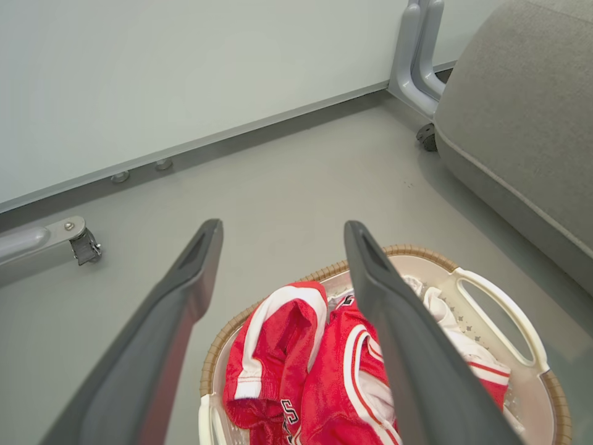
### quick check: the point at x=90, y=338 or the point at x=185, y=159 closer to cam?
the point at x=90, y=338

### I'd like to know which is nearer the camera: the point at x=443, y=186 or the point at x=81, y=255.
the point at x=81, y=255

### Tell me how far into the scene the point at x=585, y=115 sits, measured from the camera.
approx. 36.0cm

### Give the 3D distance separating the point at x=90, y=338 and the point at x=185, y=159.
approx. 43.9cm

### Guess how far the point at x=266, y=279 is from the lens.
approx. 52.4cm

